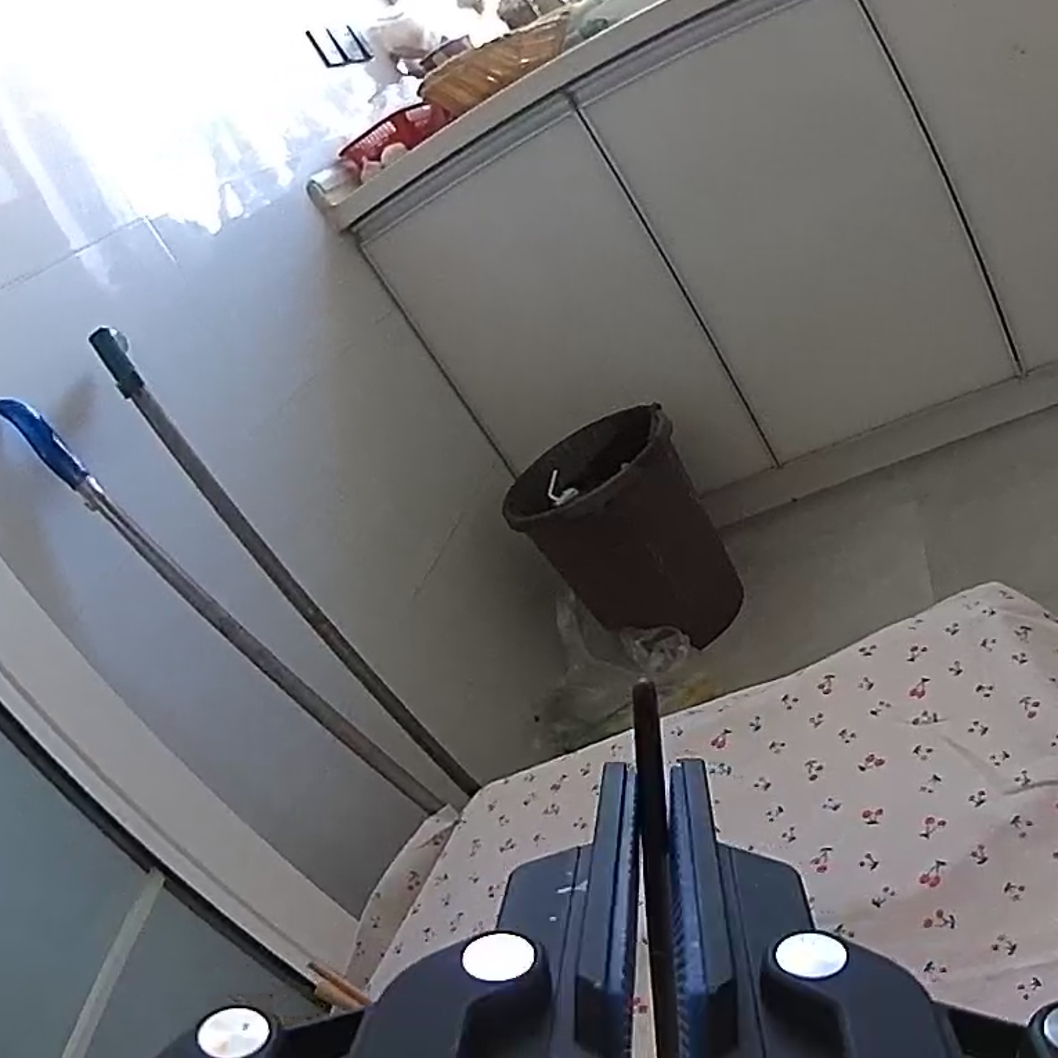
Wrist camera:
To bring the cloth at [989, 793] to the brown bin at [613, 512], is the motion to the right or to the left in the image?
(A) left
(B) right
(A)
The cloth at [989, 793] won't move. To reach it, does the brown bin at [613, 512] go up or down in the image?
(A) up
(B) down
(B)
camera-relative depth of the cloth at [989, 793] versus the brown bin at [613, 512]: farther or closer?
(A) farther
(B) closer
(B)
Is the measured width of the brown bin at [613, 512] below 50 cm?
(A) No
(B) Yes
(B)
